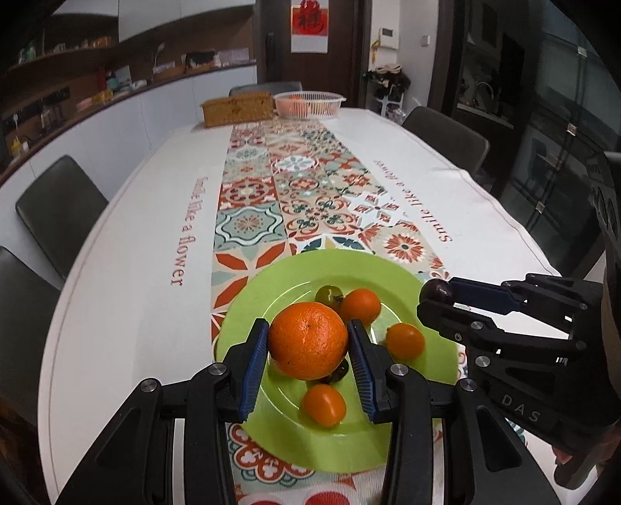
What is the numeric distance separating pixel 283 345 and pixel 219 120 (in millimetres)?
860

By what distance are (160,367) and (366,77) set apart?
7.689 feet

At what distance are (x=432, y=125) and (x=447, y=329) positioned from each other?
75.8cm

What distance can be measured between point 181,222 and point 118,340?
0.21m

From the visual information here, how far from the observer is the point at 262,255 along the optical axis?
0.944 feet

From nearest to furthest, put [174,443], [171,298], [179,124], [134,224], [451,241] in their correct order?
[174,443]
[171,298]
[451,241]
[134,224]
[179,124]

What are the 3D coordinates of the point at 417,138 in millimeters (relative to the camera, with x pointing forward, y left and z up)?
(636, -355, 406)

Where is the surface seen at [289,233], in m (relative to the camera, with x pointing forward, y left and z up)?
(0.314, 0.025, 0.041)

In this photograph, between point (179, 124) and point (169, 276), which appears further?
point (179, 124)

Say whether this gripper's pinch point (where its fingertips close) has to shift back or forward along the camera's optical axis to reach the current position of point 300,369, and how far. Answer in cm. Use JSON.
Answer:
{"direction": "back", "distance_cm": 3.3}

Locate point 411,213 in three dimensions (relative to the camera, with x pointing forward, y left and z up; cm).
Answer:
(35.3, -16.6, 8.1)

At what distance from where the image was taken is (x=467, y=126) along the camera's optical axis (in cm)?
148.7

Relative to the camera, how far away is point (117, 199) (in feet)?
1.33

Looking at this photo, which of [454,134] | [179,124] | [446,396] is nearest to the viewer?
[446,396]

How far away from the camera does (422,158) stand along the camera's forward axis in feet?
1.73

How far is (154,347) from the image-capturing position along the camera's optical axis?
0.659 ft

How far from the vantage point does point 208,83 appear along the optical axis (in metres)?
1.21

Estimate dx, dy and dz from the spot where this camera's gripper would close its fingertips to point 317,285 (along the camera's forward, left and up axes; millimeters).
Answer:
(115, -10, 13)

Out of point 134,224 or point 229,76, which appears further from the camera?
point 229,76

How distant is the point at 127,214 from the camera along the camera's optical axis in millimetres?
362

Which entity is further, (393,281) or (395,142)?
(395,142)

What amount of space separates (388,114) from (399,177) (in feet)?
5.67

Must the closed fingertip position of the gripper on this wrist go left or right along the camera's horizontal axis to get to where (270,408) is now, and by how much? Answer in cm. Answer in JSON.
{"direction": "left", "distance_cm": 2.9}

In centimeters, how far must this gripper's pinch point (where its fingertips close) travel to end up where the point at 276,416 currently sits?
9.1

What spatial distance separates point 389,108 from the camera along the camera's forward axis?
1.64 meters

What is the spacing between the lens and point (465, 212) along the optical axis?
1.213 ft

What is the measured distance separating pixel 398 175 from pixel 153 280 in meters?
0.47
